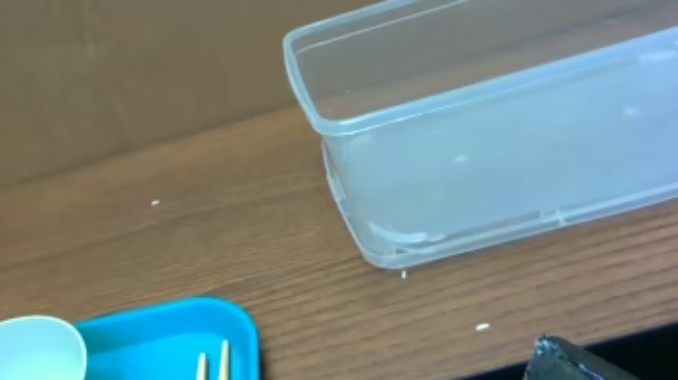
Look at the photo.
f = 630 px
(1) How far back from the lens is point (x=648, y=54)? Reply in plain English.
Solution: Roughly 0.337 m.
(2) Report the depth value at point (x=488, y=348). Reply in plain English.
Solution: It's 0.334 m away.
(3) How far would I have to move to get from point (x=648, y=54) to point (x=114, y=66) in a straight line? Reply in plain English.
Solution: Somewhere around 0.449 m.
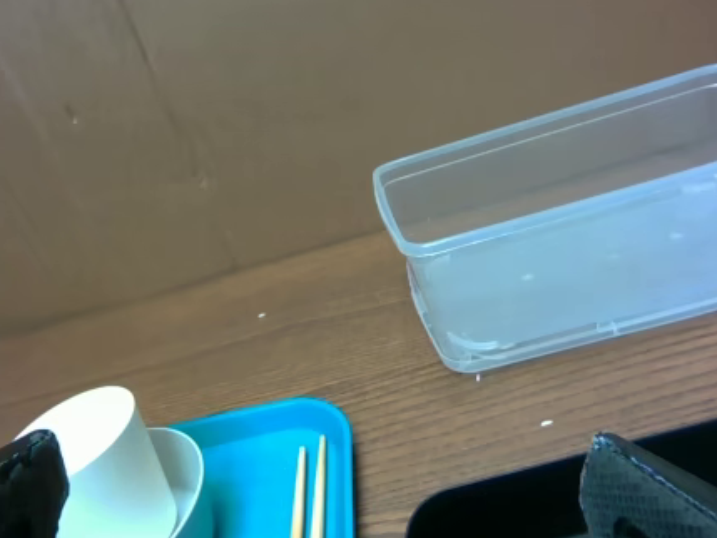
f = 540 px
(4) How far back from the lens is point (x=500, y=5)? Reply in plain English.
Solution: Roughly 0.538 m.
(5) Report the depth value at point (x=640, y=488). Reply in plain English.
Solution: It's 0.081 m away.
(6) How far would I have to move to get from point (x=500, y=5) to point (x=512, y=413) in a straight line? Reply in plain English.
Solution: Somewhere around 0.401 m.
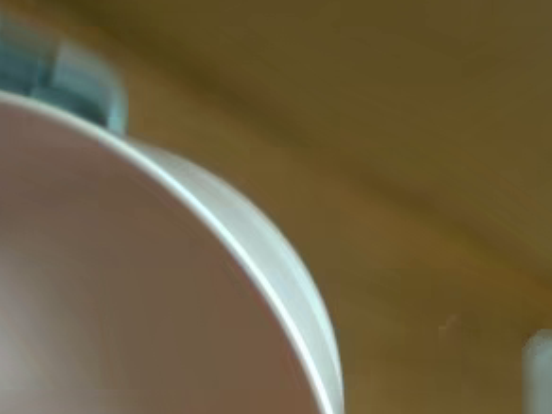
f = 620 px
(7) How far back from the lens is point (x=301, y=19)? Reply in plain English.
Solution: Roughly 0.444 m.
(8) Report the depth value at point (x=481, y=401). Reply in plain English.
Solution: It's 0.627 m away.
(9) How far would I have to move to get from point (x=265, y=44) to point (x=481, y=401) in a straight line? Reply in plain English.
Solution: Somewhere around 0.428 m.
